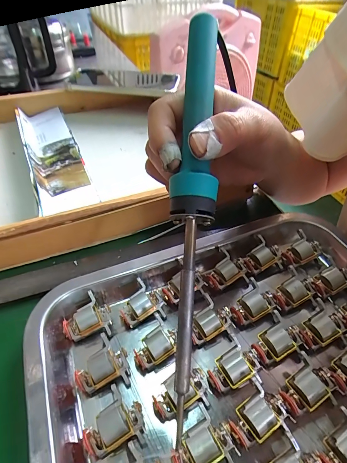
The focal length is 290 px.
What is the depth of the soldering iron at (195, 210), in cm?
16.9
